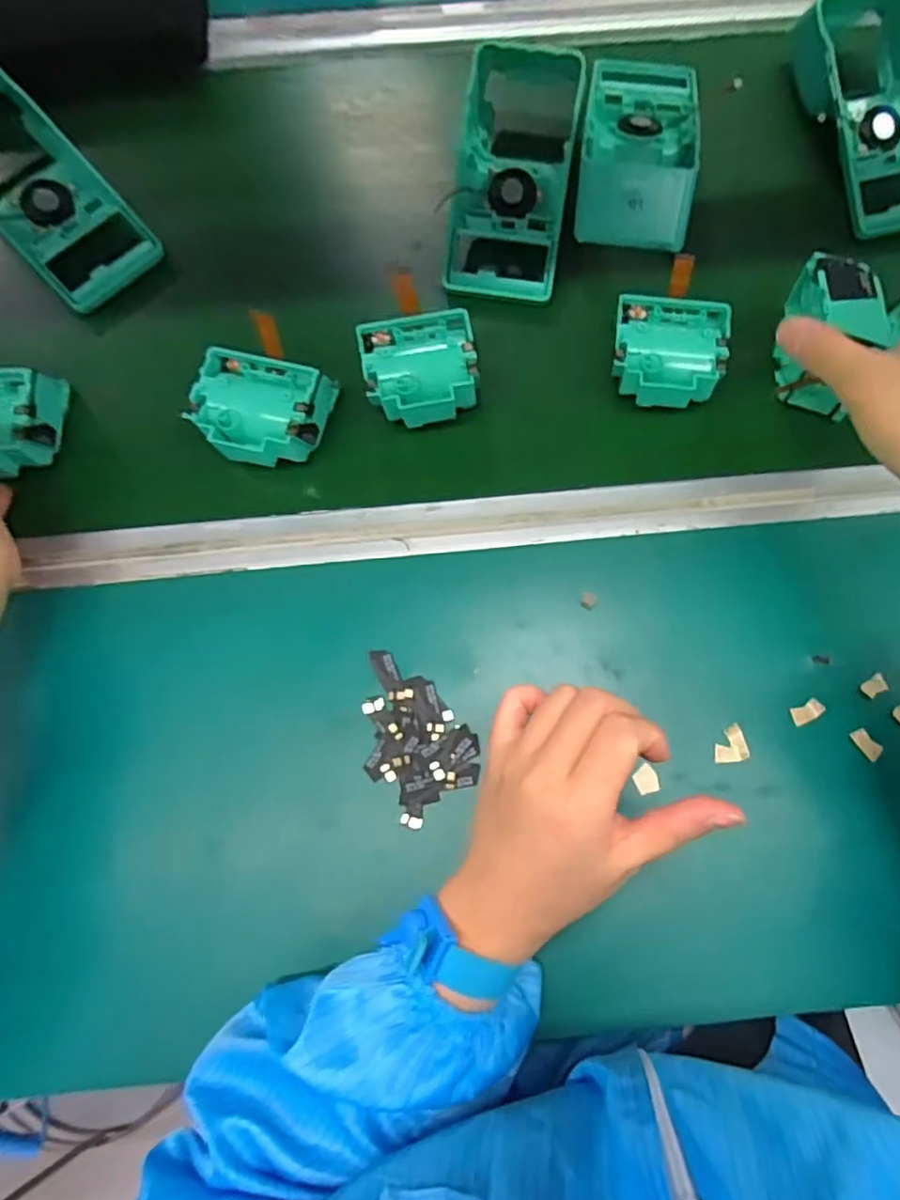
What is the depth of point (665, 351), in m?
0.405
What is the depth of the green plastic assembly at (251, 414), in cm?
42.2
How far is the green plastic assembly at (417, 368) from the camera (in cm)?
42.4
